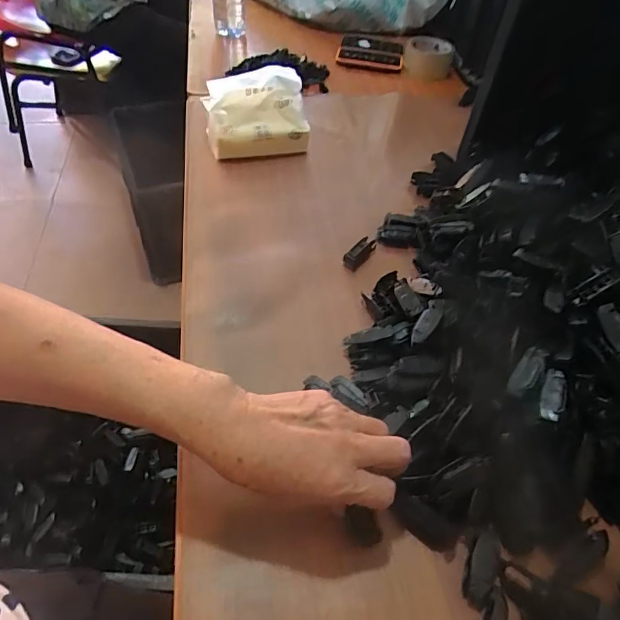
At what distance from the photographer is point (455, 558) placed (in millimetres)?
342

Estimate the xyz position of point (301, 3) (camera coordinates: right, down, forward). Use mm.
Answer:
(-20, -720, 1109)

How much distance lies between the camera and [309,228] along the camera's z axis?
58.0 centimetres

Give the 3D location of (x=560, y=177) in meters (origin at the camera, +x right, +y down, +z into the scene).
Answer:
(0.300, -0.158, 0.566)

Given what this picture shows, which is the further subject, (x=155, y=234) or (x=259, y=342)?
(x=155, y=234)

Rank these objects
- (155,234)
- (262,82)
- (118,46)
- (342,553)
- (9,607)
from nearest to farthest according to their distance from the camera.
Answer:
(342,553) < (9,607) < (262,82) < (155,234) < (118,46)

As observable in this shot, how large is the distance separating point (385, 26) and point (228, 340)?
98.8cm

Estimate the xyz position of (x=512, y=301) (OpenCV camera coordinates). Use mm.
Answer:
(186, -8, 435)

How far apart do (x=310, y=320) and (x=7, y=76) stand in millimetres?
1504

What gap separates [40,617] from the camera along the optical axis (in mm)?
380

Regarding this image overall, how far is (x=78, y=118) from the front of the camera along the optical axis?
1.820 meters

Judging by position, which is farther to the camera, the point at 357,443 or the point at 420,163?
the point at 420,163

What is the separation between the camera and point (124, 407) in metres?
0.295

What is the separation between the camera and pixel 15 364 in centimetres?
28.9

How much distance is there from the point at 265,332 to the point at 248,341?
1.9 cm

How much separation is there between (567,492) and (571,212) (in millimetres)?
317

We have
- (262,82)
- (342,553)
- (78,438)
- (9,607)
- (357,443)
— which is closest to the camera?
(357,443)

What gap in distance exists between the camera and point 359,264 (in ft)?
1.784

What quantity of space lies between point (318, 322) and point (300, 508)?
0.191m

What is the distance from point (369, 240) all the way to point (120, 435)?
657 mm

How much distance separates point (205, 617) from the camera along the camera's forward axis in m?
0.308

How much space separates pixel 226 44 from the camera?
97.4 cm
